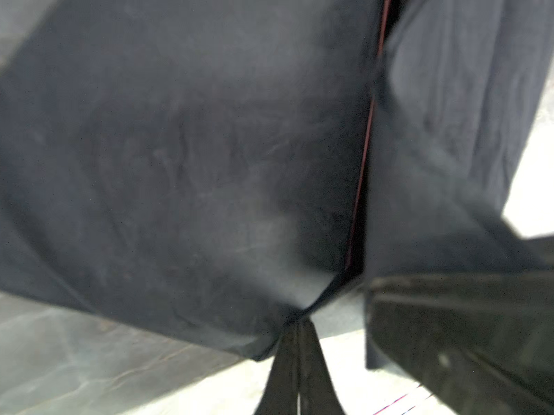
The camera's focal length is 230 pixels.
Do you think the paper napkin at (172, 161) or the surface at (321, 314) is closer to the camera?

the paper napkin at (172, 161)

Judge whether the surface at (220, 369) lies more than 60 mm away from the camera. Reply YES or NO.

YES

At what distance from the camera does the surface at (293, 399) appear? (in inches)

2.4 in

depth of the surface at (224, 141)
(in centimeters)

5.9 cm

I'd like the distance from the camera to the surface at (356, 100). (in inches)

2.5 in

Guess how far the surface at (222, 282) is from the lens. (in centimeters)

7.5 cm

